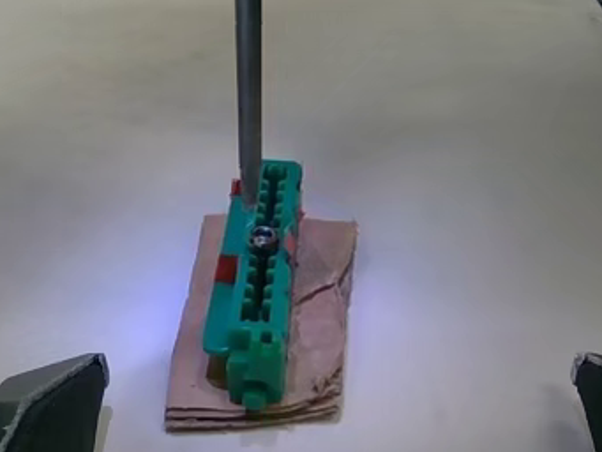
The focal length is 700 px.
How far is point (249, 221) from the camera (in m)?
0.112
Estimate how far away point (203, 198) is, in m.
0.146
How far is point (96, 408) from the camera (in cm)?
9.8
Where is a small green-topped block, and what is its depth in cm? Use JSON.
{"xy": [246, 334], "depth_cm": 10.0}
